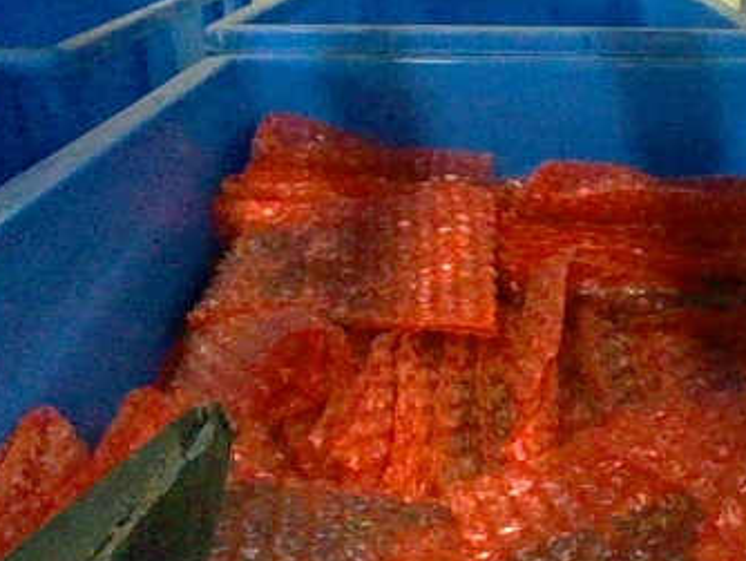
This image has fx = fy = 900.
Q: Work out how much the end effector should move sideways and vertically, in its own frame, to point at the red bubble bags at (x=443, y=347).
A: 37 mm to the left; 167 mm down
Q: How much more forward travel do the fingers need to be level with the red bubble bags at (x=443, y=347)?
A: 231 mm
